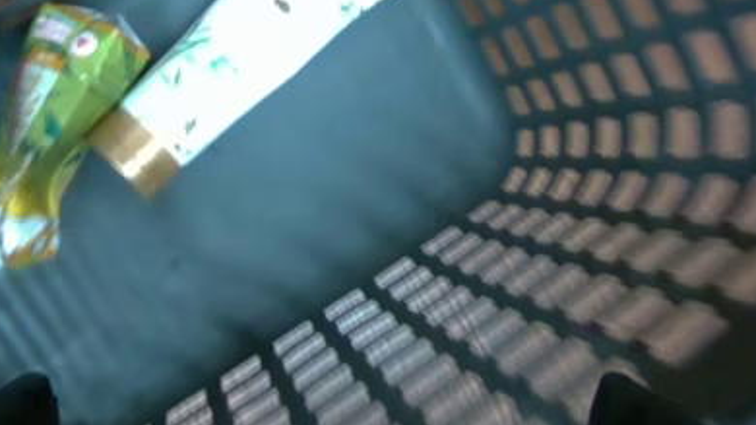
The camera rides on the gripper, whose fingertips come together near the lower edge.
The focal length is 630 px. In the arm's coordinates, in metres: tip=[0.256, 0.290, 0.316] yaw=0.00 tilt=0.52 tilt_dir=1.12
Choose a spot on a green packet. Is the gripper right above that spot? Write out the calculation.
Green packet: pixel (84, 51)
Where the gripper would land: (193, 243)
Gap right in the image ≈ -0.059 m
Gap up in the image ≈ 0.101 m
Image right, in the arm's axes = (cos(yaw), sin(yaw)) = (cos(0.00), sin(0.00)) = (1.000, 0.000)
Image up, in the arm's axes = (-sin(yaw), cos(yaw)) = (0.000, 1.000)
Move = gap right · image right + gap up · image up = -0.059 · (1.000, 0.000) + 0.101 · (0.000, 1.000) = (-0.059, 0.101) m
Target = tip + move = (0.256, 0.290) + (-0.059, 0.101) = (0.197, 0.391) m
Distance to move = √((-0.059)² + 0.101²) = 0.117 m
Lined up (within 0.02 m)? 0.117 ≥ 0.02, so no
